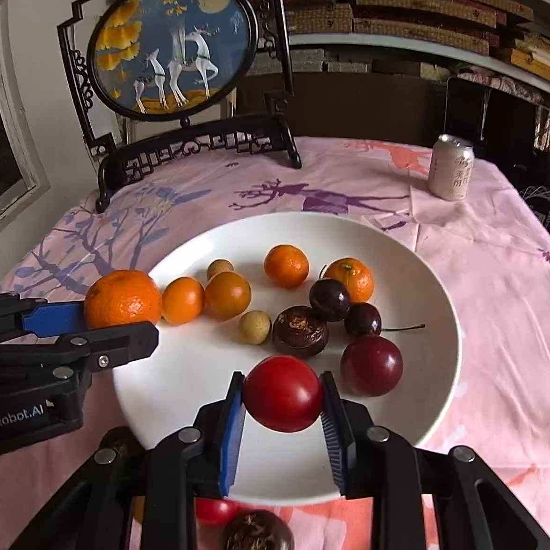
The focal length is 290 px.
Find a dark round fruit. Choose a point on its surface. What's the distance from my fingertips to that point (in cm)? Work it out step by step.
Where the fingertips would meet: pixel (287, 386), depth ≈ 12.9 cm
Dark round fruit: pixel (329, 296), depth ≈ 18.7 cm
Forward = object depth − fingertip depth = 18.7 − 12.9 = 5.8 cm
Right of the fingertips ≈ 2.8 cm
Down from the fingertips ≈ -4.4 cm
Distance = √(forward² + right² + down²) = √(5.8² + 2.8² + (-4.4)²) = 7.8 cm
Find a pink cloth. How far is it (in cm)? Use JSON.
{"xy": [514, 330], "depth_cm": 19.9}
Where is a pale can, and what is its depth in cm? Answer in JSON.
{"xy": [451, 162], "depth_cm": 31.5}
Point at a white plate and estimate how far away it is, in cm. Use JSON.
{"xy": [161, 391], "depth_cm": 18.6}
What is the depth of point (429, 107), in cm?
77.0
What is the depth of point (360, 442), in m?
0.077
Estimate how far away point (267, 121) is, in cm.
44.8
